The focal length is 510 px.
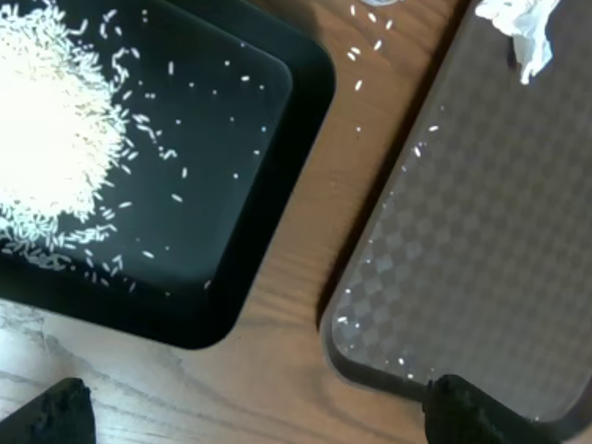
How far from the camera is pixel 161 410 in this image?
1.093 feet

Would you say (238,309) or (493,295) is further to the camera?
(493,295)

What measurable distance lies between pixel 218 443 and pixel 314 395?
7.6cm

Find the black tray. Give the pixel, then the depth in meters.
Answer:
(205, 255), 0.318 meters

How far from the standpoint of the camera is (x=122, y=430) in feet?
1.071

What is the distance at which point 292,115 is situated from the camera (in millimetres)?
313

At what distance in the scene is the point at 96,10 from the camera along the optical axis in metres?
0.265

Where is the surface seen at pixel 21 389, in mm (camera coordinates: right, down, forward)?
(-167, 102, 297)

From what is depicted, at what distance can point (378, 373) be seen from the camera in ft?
1.269

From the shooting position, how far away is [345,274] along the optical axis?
356mm

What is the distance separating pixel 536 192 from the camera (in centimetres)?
40.4

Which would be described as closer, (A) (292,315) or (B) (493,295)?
(A) (292,315)

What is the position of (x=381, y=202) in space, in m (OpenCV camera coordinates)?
(0.057, -0.013, 0.354)

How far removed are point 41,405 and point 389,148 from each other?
0.305 meters

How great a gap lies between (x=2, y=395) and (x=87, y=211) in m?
0.125

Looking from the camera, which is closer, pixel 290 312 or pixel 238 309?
pixel 238 309

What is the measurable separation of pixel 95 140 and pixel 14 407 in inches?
6.70

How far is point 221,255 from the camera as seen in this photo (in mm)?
321
